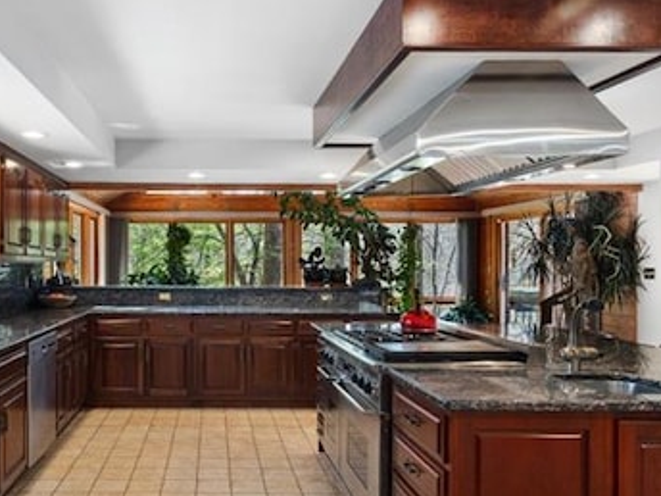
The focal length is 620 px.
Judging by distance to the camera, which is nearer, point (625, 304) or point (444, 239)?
point (625, 304)

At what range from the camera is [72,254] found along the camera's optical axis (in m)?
7.05

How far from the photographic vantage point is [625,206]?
275 inches

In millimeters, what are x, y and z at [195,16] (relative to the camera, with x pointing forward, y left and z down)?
(2861, 634, -1072)

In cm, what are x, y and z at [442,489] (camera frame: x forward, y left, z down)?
(218, -37, 82)

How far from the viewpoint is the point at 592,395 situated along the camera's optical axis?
2256 mm

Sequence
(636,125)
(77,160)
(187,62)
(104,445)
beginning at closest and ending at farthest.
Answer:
1. (187,62)
2. (104,445)
3. (77,160)
4. (636,125)

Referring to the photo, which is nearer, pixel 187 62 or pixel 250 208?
pixel 187 62

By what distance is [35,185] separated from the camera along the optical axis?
16.2ft

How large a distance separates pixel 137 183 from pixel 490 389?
487cm

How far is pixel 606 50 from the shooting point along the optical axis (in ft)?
8.63

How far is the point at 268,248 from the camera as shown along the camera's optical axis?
9.53 m

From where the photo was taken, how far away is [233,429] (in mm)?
4911

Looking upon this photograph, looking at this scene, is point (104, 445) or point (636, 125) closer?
point (104, 445)

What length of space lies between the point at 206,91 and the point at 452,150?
1.96m

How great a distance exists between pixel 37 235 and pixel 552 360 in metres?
4.02

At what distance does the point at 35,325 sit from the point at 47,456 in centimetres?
90

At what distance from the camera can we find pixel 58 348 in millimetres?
4270

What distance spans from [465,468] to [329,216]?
366cm

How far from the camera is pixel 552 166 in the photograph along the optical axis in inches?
127

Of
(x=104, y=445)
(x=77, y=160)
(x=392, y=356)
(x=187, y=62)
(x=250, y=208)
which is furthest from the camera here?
(x=250, y=208)

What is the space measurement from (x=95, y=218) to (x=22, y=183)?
15.5 feet

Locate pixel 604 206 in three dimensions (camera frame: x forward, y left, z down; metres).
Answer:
(7.02, -2.74, -0.41)
